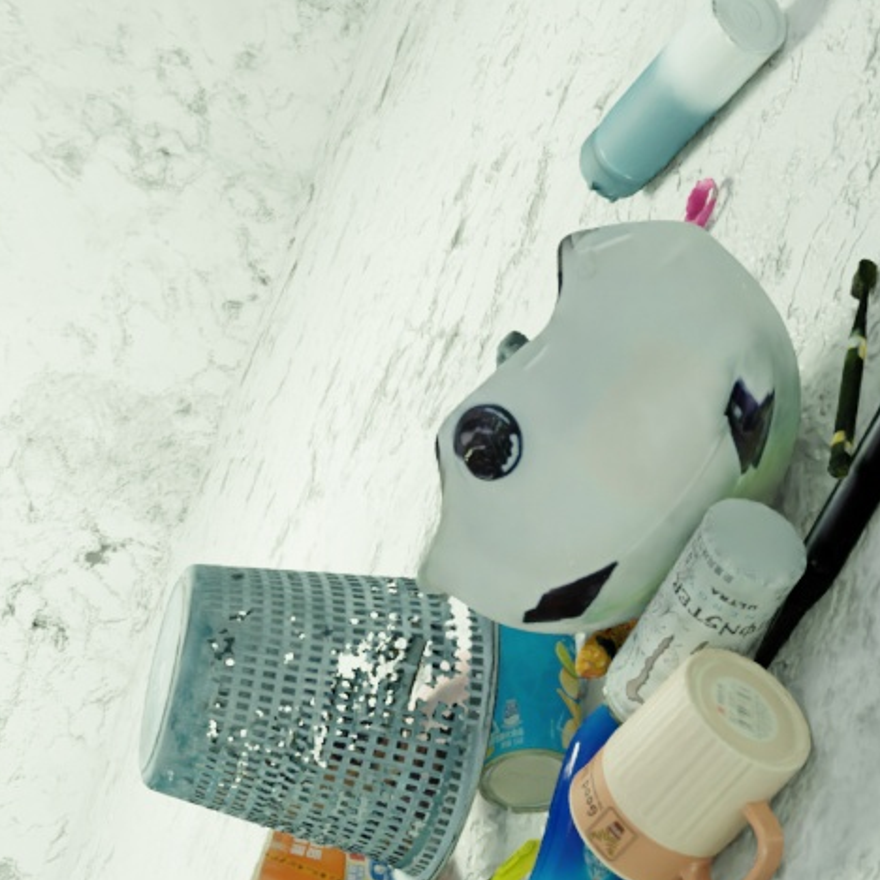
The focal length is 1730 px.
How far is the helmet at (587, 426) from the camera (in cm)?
97.4
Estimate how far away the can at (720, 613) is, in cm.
91.6
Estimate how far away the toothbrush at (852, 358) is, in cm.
92.7
